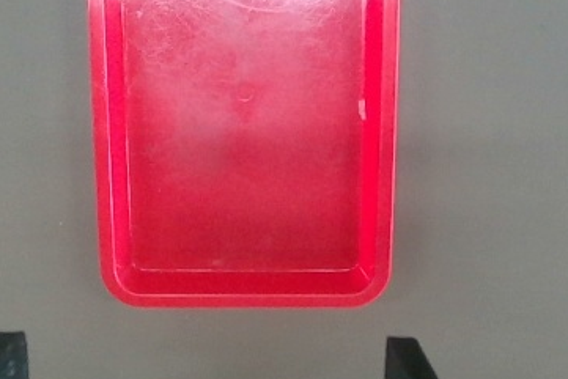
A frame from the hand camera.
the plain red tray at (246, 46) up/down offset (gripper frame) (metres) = 0.088 up
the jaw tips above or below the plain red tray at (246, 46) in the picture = below
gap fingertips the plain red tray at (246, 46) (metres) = 0.413
